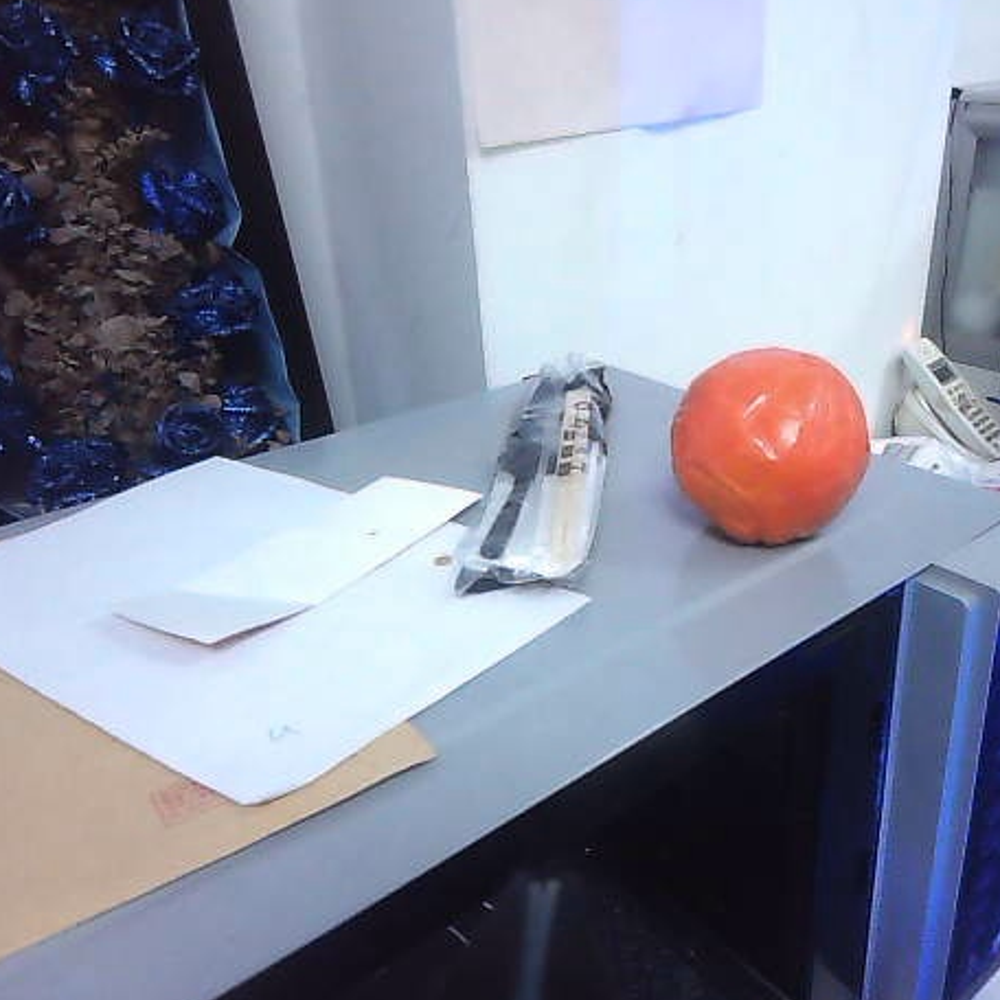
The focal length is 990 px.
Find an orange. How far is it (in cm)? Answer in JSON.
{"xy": [773, 444], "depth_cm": 35.2}
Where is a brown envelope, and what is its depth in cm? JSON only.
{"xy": [53, 821], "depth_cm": 25.5}
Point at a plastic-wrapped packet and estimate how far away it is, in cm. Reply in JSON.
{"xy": [538, 470], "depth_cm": 42.9}
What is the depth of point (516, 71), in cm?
63.3
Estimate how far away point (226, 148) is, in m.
0.60
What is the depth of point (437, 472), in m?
0.45
